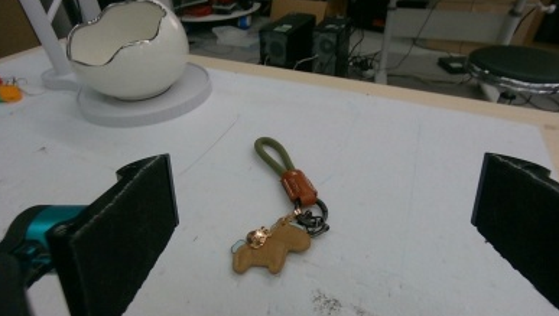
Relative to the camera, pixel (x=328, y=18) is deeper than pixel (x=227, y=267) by 1.61 metres.
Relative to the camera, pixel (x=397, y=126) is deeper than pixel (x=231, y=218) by 0.10 metres.
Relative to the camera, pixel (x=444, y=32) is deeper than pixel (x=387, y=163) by 1.83 metres.
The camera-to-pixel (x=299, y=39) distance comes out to 1.71 metres.
